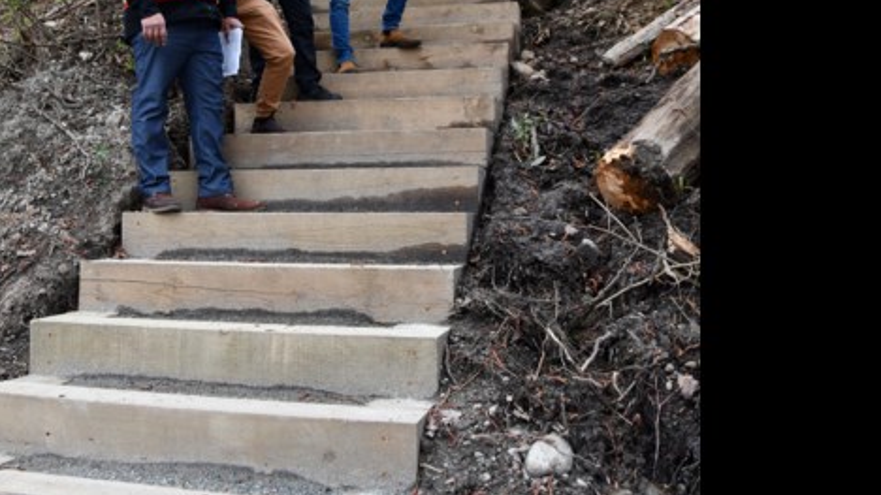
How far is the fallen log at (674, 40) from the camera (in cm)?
553.9
